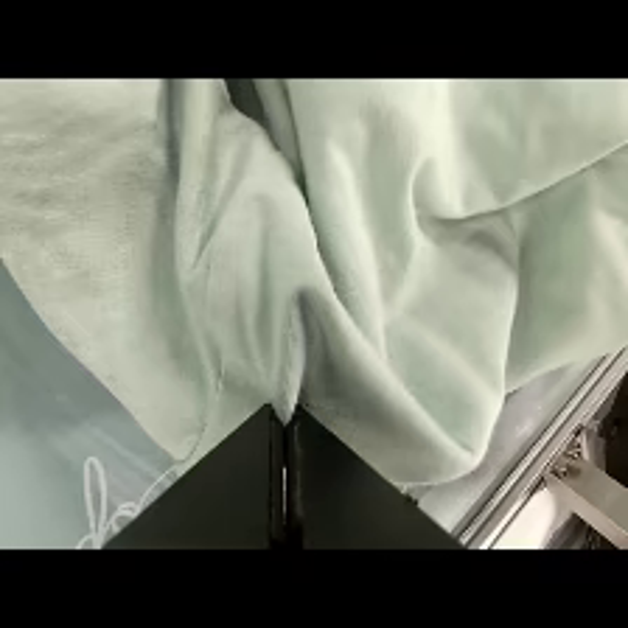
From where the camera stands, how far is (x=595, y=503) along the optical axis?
1.455ft

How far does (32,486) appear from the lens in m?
0.210

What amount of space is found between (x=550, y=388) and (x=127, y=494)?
34.9cm

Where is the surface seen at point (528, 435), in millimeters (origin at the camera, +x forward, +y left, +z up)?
(476, -166, -79)

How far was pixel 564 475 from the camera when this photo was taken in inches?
18.64

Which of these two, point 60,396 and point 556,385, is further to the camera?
point 556,385

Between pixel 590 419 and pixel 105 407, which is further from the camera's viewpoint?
pixel 590 419

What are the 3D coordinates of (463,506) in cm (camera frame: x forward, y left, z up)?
(43.2, -11.0, -11.7)

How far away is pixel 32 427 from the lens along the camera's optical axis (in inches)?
8.08

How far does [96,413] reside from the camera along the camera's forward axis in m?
0.219

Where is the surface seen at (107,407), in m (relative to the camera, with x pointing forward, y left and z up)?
(0.221, 0.061, -0.027)

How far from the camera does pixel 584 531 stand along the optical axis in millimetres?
566

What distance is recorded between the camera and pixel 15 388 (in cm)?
19.8

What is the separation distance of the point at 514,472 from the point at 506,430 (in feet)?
0.118

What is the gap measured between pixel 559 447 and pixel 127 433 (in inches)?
14.17

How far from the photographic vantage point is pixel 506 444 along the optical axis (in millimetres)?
457

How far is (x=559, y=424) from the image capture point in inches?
19.53

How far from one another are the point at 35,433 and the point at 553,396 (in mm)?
391

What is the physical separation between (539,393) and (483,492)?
0.082 metres

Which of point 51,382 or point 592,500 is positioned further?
point 592,500

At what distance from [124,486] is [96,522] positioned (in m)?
0.015
